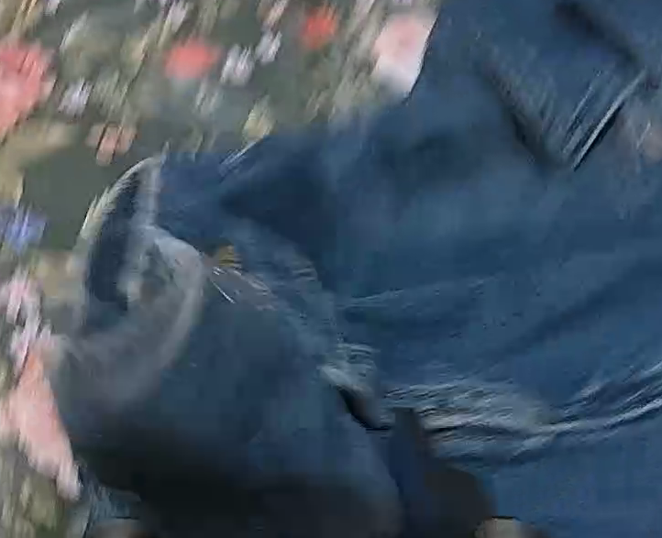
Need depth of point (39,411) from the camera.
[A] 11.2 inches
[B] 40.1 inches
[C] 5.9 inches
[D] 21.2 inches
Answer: [C]
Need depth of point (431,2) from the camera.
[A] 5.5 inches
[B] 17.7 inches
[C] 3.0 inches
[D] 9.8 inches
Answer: [D]
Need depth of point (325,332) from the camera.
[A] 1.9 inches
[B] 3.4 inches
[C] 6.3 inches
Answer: [C]
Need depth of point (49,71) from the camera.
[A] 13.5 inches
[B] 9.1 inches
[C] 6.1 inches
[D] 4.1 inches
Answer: [B]
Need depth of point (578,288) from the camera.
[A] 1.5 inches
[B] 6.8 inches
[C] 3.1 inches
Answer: [B]
